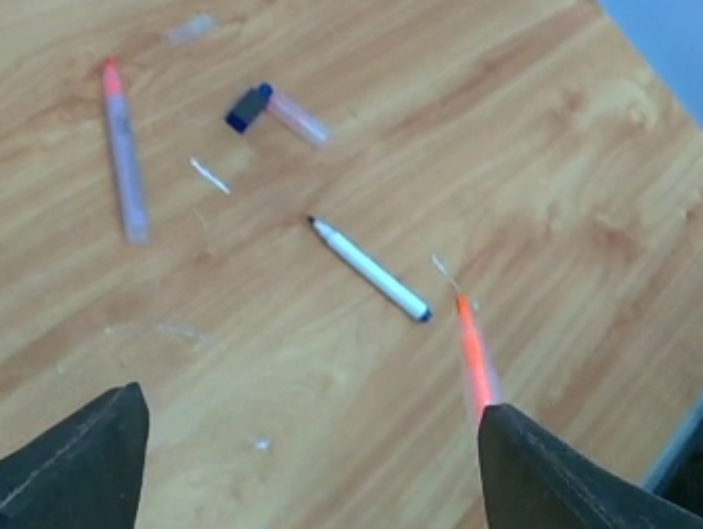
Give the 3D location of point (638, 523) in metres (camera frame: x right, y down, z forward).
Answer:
(0.031, 0.028, 0.087)

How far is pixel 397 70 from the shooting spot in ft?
1.744

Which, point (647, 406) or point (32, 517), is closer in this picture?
point (32, 517)

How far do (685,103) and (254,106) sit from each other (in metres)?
0.429

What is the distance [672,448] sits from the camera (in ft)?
1.691

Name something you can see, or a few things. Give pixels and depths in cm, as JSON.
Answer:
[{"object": "dark cap", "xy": [250, 108], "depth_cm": 45.3}, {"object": "grey-white pen", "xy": [368, 269], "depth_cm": 45.4}, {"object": "purple pen", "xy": [122, 154], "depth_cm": 40.9}]

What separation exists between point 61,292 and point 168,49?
0.519 ft

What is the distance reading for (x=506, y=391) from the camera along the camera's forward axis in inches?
18.65

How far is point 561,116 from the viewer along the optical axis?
0.587 metres

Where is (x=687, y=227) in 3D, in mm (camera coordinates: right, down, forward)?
(242, -26, 603)

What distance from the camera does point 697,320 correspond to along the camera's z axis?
1.873 feet

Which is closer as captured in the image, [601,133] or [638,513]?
[638,513]

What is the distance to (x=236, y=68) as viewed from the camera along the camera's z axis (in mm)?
473

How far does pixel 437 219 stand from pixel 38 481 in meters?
0.416

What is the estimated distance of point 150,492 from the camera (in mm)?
361

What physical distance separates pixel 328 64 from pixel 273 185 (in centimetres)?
9.9

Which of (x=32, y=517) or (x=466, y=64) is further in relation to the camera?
(x=466, y=64)

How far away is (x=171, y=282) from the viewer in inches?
15.94
